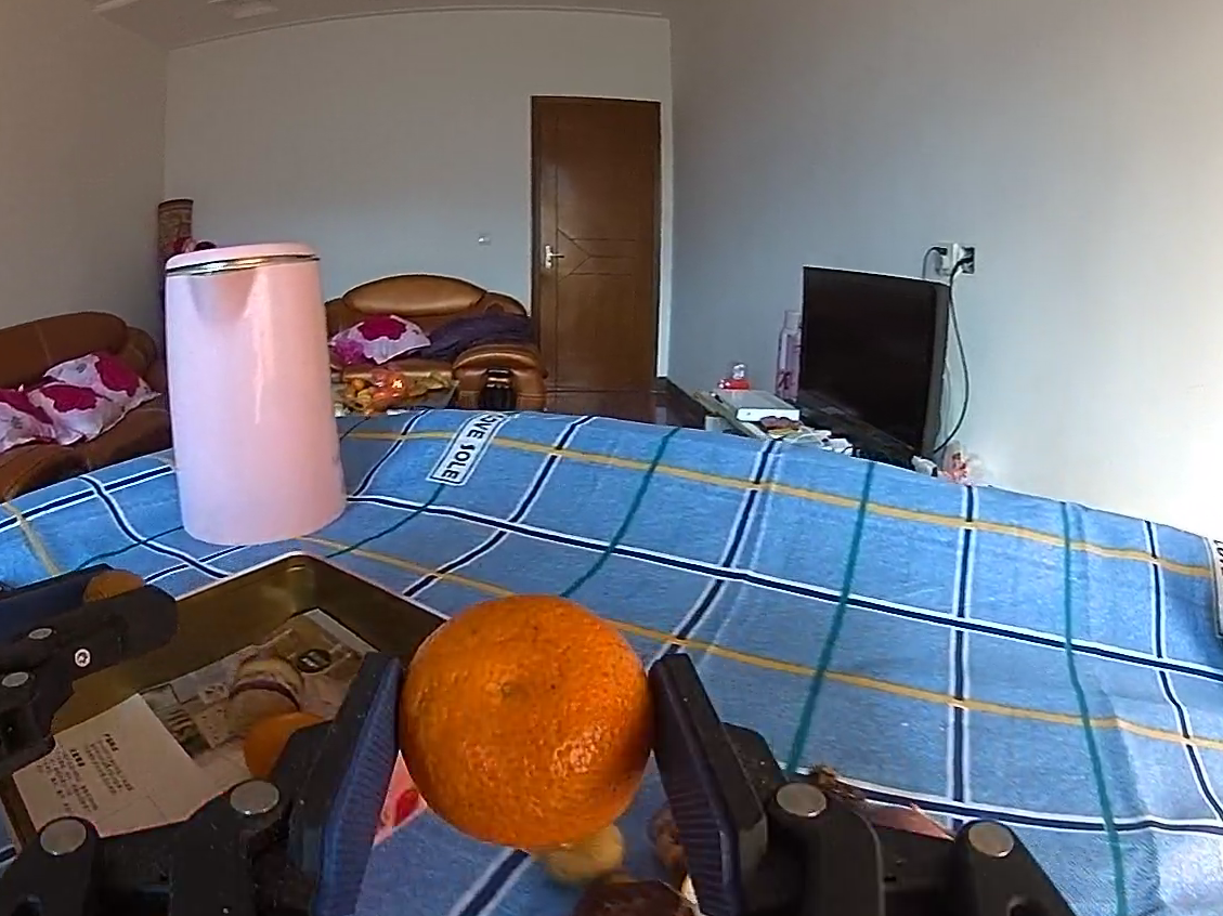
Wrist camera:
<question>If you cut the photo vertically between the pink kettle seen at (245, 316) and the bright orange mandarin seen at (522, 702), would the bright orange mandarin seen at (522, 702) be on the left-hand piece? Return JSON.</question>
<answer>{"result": "no"}</answer>
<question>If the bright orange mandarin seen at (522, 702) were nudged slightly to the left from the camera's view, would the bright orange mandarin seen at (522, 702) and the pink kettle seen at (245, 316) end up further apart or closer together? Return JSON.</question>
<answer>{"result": "closer together"}</answer>
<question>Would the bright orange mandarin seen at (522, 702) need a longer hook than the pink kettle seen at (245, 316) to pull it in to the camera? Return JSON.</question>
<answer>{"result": "no"}</answer>
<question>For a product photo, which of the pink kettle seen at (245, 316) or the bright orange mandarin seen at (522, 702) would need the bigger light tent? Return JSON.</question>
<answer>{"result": "the pink kettle"}</answer>
